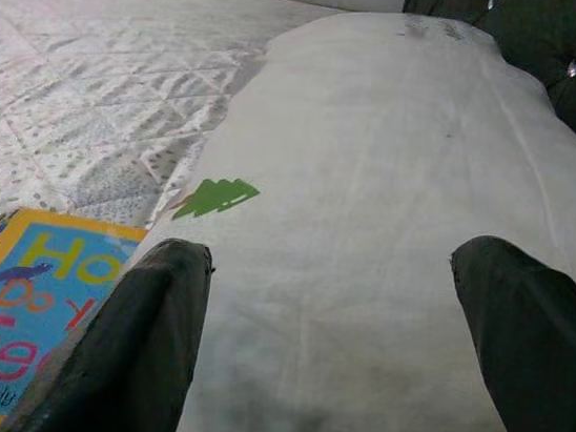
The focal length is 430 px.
In the actual world, point (124, 335) is how far from point (227, 157) in centimeters? approximately 21.3 centimeters
Am I right that point (391, 312) is closer to the camera than point (124, 335), or not? no
which one is more distant point (416, 423) or point (227, 157) point (227, 157)
I need the actual distance from point (391, 312) to point (322, 409), not the on-screen one. In centimeters, please. approximately 5.2 centimeters
camera to point (322, 409) distance pls
In centimeters, please. approximately 18.3 centimeters
how far behind point (522, 365), depth-wise, is point (424, 222) in centimeters? approximately 12.1 centimeters
